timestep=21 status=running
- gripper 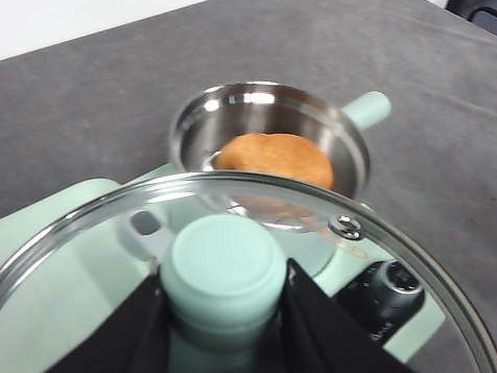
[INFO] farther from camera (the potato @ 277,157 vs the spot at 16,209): the spot at 16,209
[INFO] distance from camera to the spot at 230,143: 395 mm
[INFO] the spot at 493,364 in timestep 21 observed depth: 144 mm
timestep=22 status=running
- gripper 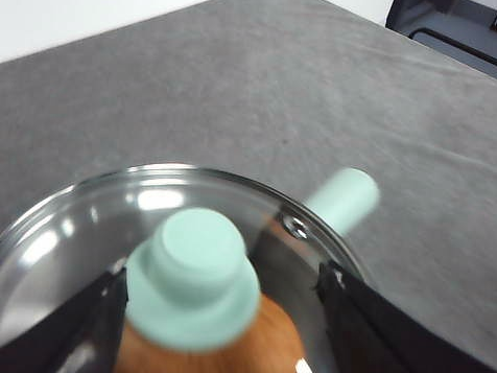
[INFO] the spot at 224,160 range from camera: 467 mm
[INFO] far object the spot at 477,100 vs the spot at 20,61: the spot at 477,100
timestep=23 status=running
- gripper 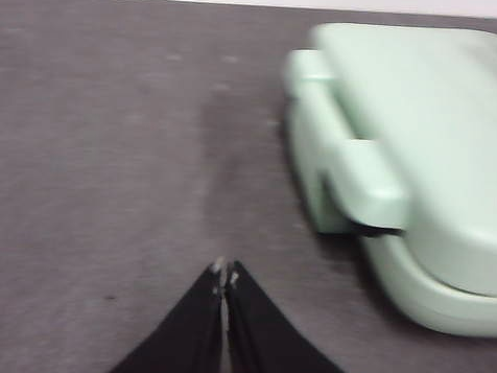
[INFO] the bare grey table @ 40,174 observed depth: 332 mm
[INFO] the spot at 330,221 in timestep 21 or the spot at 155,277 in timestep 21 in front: the spot at 155,277 in timestep 21
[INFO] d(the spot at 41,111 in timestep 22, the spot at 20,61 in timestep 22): 98 mm
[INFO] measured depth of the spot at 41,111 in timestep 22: 465 mm
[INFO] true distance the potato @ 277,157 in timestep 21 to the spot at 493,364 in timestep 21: 243 mm
